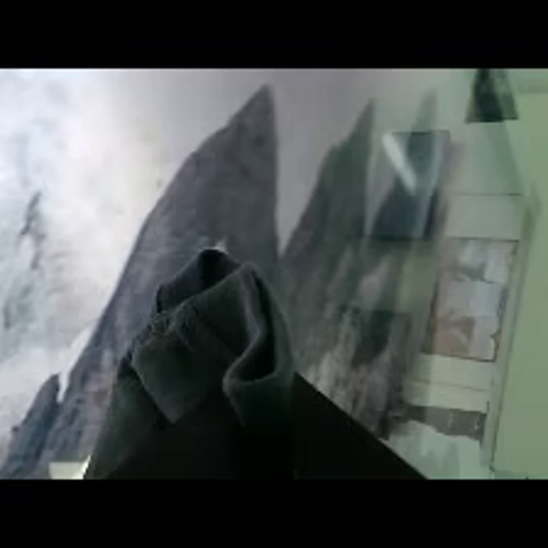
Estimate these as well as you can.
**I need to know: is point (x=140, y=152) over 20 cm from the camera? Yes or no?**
Yes.

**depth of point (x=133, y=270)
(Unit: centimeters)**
28.6 cm.

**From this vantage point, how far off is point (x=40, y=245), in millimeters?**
241 mm.

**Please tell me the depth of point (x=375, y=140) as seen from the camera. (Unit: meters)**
0.504 m.

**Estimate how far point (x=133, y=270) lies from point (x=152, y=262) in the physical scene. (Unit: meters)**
0.014 m.

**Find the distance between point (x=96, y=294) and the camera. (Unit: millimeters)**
269 mm.

